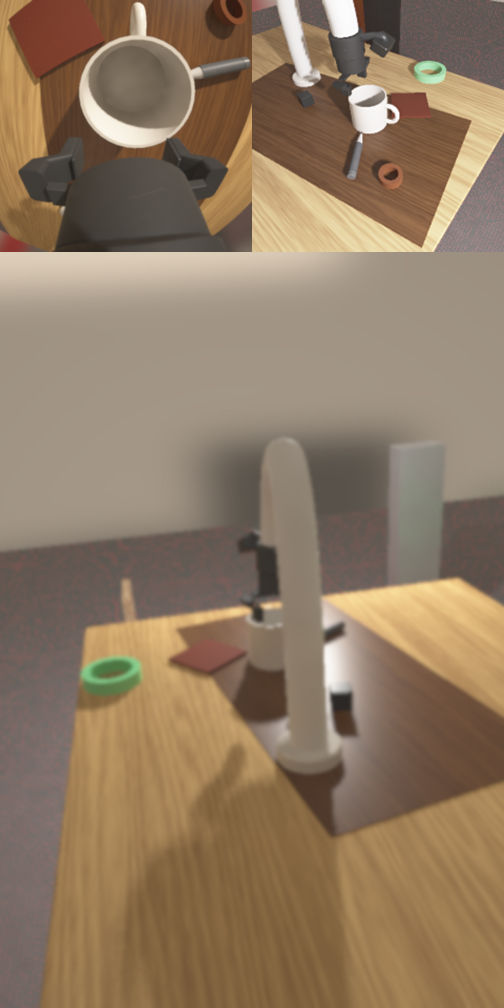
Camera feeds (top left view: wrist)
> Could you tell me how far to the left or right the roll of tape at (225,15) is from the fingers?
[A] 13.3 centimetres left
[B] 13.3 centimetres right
[B]
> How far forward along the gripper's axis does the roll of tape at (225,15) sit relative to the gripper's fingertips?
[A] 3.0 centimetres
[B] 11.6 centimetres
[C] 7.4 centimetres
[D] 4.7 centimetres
[C]
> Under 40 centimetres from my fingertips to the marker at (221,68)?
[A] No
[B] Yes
[B]
